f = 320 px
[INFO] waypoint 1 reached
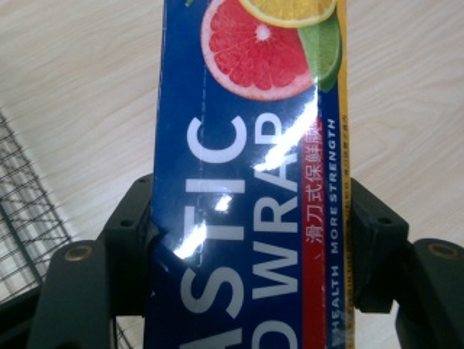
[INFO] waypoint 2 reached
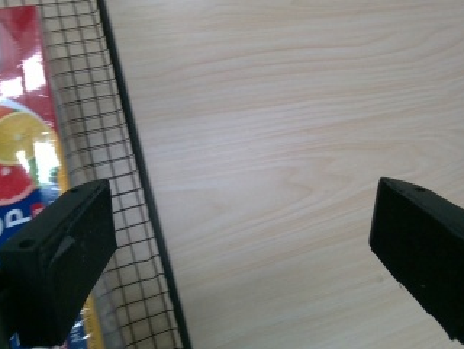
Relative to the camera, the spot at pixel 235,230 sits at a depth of 25.0 cm.
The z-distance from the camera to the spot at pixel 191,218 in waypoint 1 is 7.3 cm.
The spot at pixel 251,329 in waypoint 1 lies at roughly 7.0 cm from the camera.
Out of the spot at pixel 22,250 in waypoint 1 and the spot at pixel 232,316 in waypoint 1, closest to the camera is the spot at pixel 232,316 in waypoint 1.
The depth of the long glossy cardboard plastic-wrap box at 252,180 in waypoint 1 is 7.4 cm.
